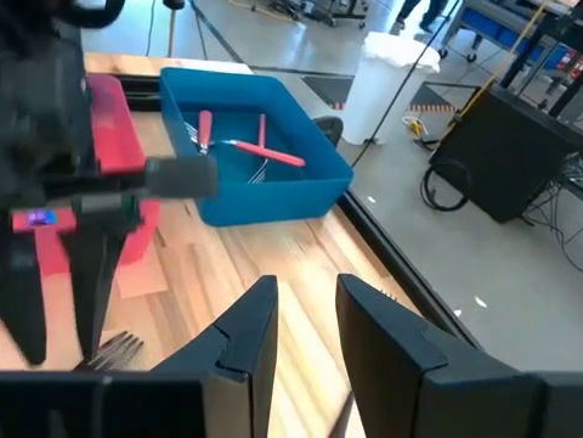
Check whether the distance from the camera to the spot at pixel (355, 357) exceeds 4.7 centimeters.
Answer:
yes
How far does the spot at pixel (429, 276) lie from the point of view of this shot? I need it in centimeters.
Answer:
approximately 179.6 centimeters
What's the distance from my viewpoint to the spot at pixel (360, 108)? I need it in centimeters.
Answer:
approximately 238.9 centimeters
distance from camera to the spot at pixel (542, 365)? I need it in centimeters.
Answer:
approximately 162.0 centimeters
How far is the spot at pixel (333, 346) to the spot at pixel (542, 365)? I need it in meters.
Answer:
approximately 1.655 meters
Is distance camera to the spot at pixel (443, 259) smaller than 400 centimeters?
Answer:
yes
